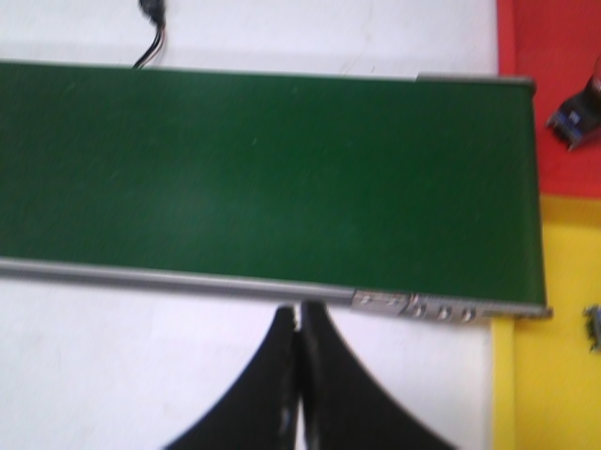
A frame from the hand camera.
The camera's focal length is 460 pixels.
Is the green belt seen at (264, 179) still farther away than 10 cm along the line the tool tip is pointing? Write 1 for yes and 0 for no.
1

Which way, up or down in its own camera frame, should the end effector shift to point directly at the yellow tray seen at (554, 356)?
down

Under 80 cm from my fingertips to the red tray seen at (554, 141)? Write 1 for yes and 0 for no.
1

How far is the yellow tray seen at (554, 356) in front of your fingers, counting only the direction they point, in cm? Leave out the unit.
17

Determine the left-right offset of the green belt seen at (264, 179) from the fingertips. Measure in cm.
left by 3

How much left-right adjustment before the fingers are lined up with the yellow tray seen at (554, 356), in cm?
right by 17

